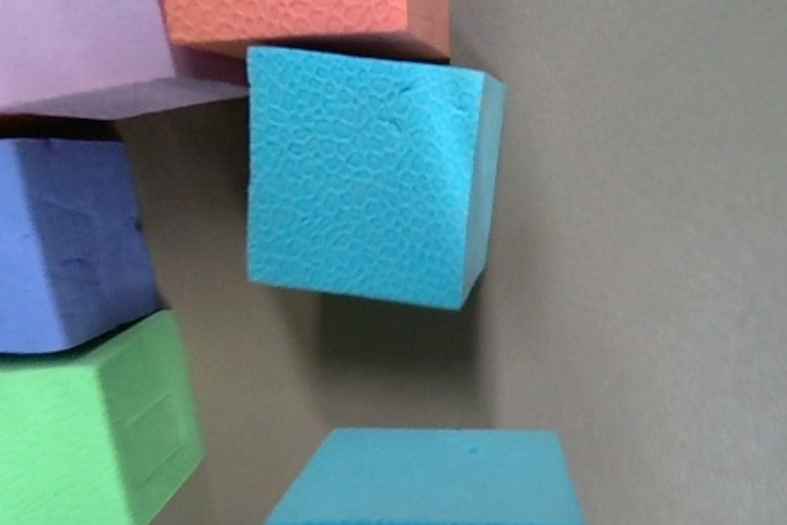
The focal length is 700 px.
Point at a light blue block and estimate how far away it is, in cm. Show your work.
Position in the image: (371, 151)
Endpoints: (353, 294), (379, 60)
Apparent size = sqrt((379 - 353)**2 + (294 - 60)**2) = 235 px
Actual size ~ 5.8 cm
Distance = focal length * actual size / apparent size = 700 * 5.8 / 235 = 17.3 cm
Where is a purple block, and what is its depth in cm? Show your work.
Position in the image: (25, 258)
Endpoints: (17, 140), (30, 352)
Apparent size = sqrt((30 - 17)**2 + (352 - 140)**2) = 212 px
Actual size ~ 5.9 cm
Distance = focal length * actual size / apparent size = 700 * 5.9 / 212 = 19.5 cm
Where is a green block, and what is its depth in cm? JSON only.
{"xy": [69, 447], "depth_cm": 21.2}
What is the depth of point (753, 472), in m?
0.252
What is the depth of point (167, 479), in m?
0.243
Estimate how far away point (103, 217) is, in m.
0.224
